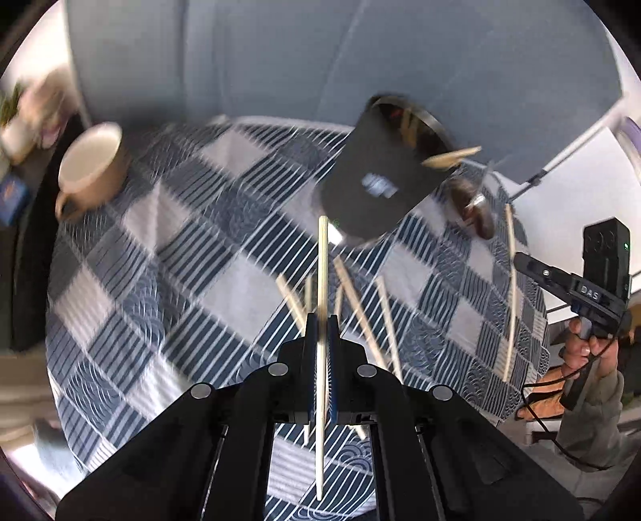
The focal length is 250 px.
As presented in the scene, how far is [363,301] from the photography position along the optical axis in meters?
0.305

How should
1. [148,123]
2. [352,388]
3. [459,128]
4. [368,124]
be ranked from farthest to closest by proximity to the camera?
1. [459,128]
2. [148,123]
3. [368,124]
4. [352,388]

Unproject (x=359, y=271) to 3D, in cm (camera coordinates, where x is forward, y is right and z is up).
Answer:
(31.8, 5.0, -1.3)

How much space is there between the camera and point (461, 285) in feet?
1.198

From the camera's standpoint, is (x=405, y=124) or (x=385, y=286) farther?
(x=385, y=286)

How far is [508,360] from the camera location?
0.350 m

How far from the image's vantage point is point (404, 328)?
31.0cm

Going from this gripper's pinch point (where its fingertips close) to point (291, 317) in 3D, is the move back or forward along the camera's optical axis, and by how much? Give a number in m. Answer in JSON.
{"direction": "forward", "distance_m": 0.144}

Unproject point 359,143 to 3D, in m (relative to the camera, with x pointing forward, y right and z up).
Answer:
(0.229, 0.039, 0.120)

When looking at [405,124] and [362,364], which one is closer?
[362,364]

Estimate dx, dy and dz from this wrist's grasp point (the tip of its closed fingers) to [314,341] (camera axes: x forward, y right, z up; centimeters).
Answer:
(-3.7, -0.2, 0.3)

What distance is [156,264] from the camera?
0.245 metres

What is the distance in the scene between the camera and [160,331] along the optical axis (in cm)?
22.4

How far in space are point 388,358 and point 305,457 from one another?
164 mm

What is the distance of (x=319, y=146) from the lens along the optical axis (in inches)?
14.47

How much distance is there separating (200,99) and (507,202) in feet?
2.429

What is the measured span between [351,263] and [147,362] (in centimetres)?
28.1

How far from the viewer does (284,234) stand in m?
0.304

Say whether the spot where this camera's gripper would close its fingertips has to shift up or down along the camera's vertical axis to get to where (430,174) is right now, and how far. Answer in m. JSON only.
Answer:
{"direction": "up", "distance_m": 0.120}

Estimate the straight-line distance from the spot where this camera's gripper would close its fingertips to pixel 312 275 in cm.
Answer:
16.7

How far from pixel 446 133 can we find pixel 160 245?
0.362 m

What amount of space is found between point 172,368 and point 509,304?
0.581 m

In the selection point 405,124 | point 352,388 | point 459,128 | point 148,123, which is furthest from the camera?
point 459,128

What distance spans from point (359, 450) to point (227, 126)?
501mm

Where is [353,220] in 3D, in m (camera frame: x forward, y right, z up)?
(0.308, 0.042, 0.052)

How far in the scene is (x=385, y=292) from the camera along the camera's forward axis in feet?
1.045

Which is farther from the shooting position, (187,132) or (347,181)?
(187,132)
